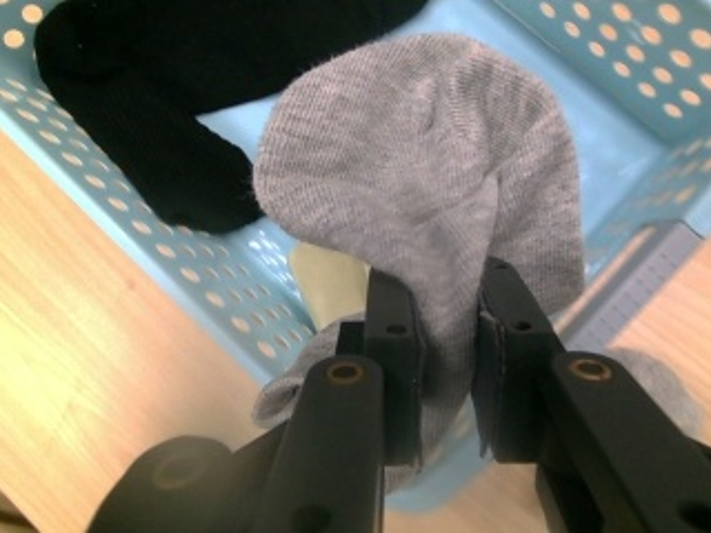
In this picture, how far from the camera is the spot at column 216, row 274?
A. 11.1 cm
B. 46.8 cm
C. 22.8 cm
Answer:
C.
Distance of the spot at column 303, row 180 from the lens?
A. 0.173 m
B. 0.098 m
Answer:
B.
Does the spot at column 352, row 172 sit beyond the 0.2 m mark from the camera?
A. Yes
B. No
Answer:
B.
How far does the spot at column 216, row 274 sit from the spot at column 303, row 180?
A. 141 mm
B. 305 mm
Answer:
A.
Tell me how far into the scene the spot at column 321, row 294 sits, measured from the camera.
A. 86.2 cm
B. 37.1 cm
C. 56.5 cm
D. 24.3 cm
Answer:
D.
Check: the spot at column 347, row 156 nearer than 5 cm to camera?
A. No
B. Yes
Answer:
A.
